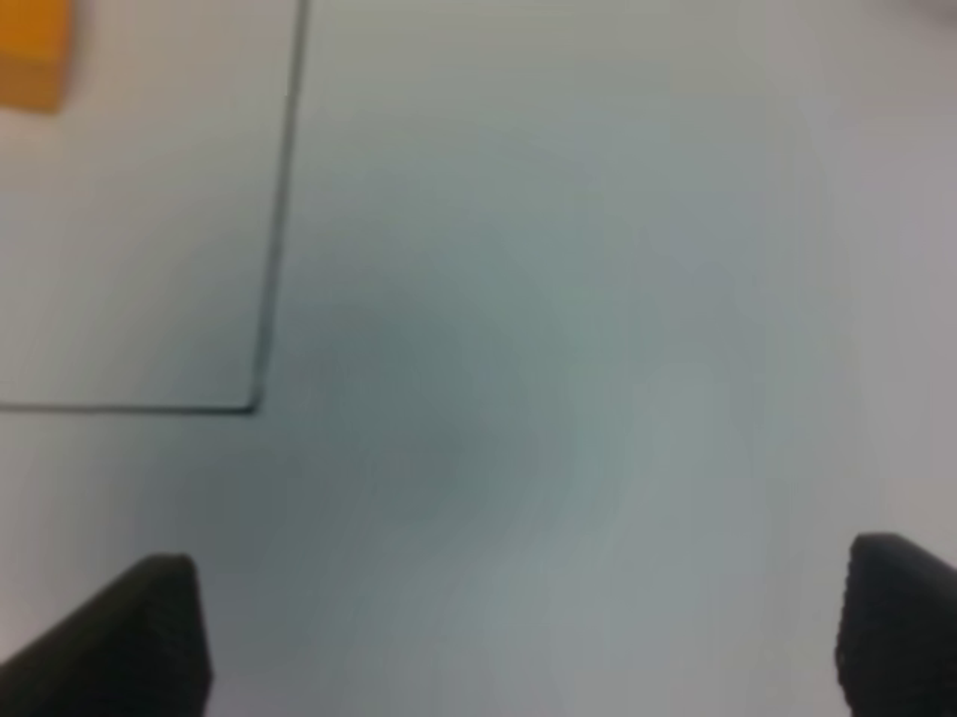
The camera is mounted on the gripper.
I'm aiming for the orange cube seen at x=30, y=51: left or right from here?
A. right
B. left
B.
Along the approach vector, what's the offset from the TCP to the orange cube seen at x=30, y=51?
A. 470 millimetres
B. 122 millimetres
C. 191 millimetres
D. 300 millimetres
C.
